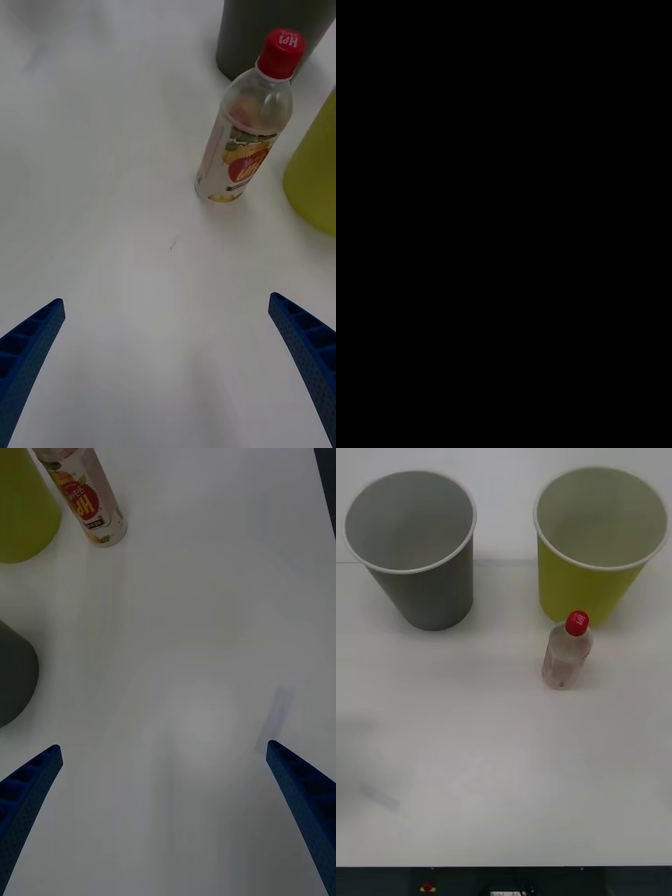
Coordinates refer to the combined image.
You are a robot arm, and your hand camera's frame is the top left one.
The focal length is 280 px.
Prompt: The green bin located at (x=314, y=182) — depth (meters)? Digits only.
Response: 0.339

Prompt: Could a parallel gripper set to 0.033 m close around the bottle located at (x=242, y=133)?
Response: No.

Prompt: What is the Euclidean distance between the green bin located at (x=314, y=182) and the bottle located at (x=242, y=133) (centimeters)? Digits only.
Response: 14.1

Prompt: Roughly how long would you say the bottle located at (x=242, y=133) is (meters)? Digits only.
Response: 0.209

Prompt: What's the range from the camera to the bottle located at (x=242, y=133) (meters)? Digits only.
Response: 0.261

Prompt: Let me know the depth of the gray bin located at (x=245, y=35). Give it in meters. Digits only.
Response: 0.421

